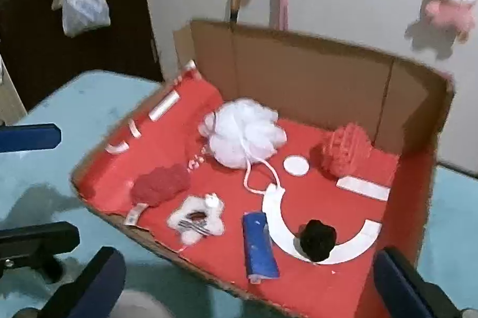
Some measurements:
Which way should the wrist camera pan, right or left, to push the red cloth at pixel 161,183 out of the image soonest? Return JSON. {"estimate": "right"}
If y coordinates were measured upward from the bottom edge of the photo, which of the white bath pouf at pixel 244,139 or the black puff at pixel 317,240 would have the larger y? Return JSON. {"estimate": "the white bath pouf"}
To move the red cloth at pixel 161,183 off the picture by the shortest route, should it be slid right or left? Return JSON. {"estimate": "left"}
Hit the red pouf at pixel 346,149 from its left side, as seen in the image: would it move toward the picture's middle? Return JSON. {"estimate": "no"}
